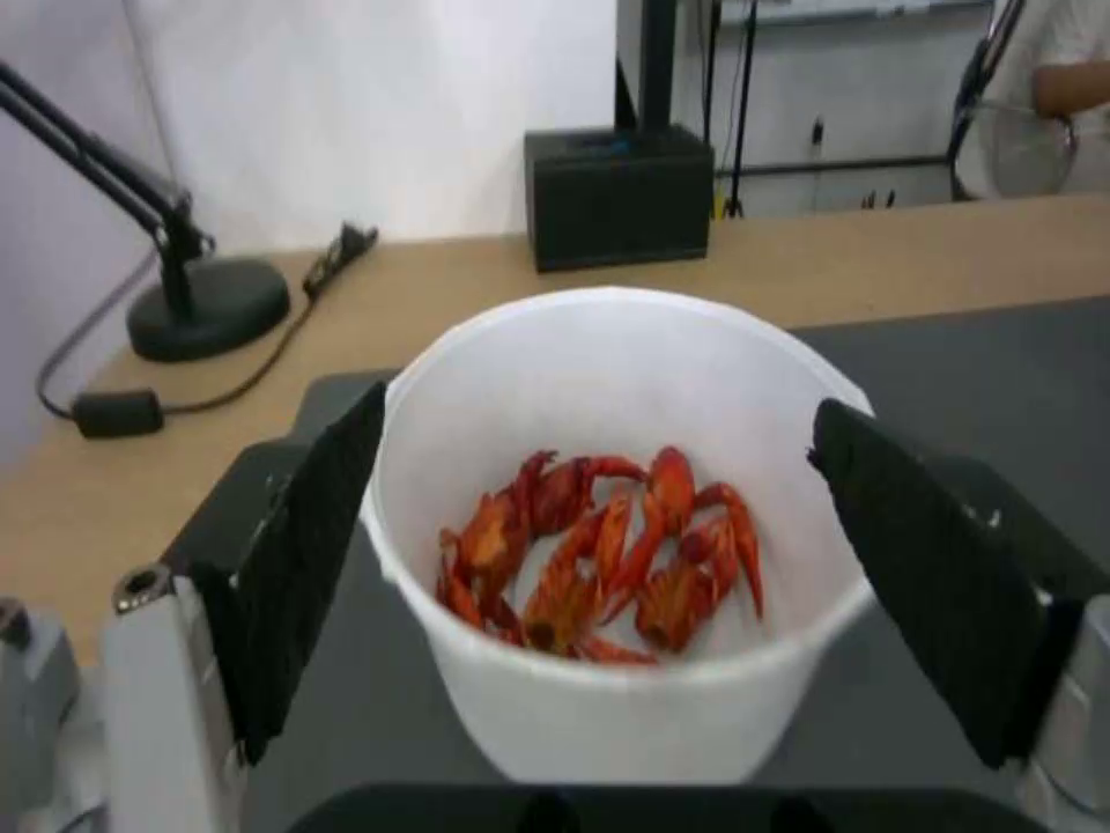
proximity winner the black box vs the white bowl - The white bowl.
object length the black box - 8.2 inches.
